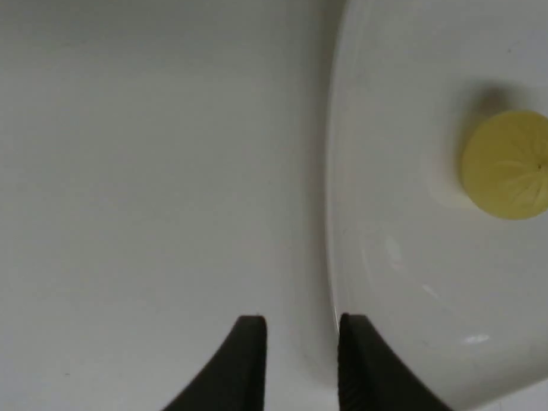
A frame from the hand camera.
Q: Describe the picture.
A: Two dark gripper fingers point at a pale surface, where a white plate holding a round yellow object sits on the right.
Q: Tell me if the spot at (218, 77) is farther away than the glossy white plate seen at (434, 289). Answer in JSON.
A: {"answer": false}
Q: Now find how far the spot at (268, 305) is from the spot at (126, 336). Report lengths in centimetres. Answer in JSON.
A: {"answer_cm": 6.3}
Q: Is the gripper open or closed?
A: The gripper is open, with a gap between its two fingers.
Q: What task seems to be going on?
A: The gripper may be about to pick up something from a plate or has just put it there, but the photo doesn't show which.
